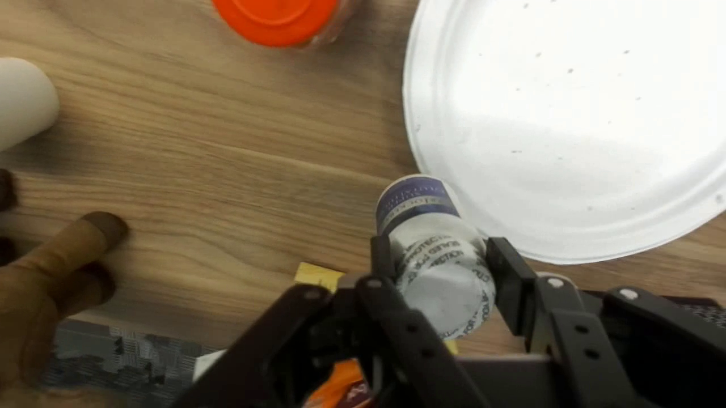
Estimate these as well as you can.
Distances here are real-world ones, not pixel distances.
range point <225, 52> to point <75, 97>: 10.4 cm
range point <676, 322> to point <121, 77>: 29.4 cm
range point <196, 204> to point <410, 338>: 23.5 cm
which nearer point <121, 77> or point <676, 322>: Point <676, 322>
closer: point <410, 338> or point <210, 19>: Point <410, 338>
camera depth of point <196, 204>: 28.8 cm
point <225, 52> z-depth: 24.5 cm
depth to point <75, 97>: 26.2 cm
